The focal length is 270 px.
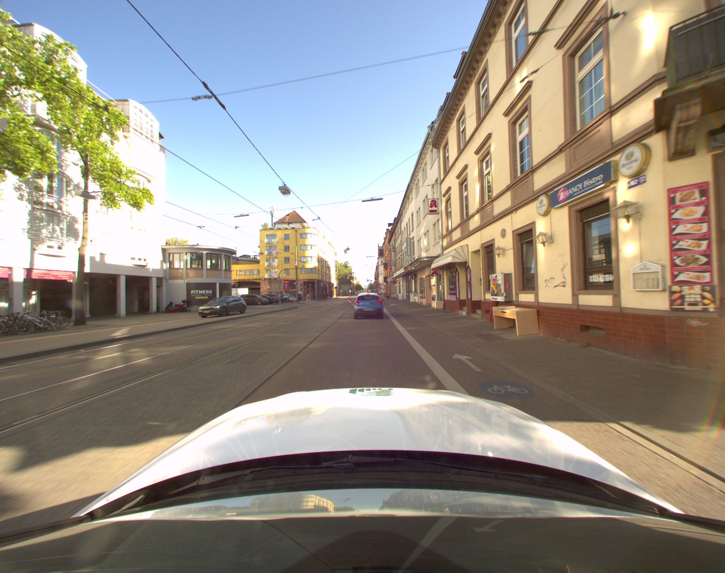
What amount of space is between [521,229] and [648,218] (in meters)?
4.18

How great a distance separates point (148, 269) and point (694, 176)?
1301 inches

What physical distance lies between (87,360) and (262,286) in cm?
5939

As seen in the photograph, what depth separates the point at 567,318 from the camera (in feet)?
23.0

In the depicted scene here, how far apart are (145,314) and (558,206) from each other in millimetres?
32483

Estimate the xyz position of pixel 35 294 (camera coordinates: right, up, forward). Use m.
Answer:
(-23.30, -0.66, 19.03)

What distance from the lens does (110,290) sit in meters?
26.9

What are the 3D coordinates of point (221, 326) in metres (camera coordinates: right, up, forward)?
(-7.90, -2.21, 14.68)

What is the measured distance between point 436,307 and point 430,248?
5067 millimetres

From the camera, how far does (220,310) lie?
2058 cm

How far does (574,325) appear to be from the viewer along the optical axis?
22.3ft

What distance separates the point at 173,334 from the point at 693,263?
1605 centimetres

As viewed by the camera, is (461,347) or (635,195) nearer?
(635,195)

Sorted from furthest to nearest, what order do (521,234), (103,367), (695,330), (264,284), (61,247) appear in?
(264,284)
(61,247)
(521,234)
(103,367)
(695,330)

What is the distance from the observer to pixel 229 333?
11600 mm

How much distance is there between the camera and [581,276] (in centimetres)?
677

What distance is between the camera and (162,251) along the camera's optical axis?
27053 mm

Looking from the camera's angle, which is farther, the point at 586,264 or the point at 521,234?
the point at 521,234

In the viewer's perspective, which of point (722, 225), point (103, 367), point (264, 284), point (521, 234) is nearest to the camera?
point (722, 225)

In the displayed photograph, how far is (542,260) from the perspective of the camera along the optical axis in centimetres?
815

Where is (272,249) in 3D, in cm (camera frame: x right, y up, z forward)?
(-2257, 839, 6459)

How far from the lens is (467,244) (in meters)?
14.2

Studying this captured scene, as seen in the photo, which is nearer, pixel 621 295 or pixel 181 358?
pixel 621 295
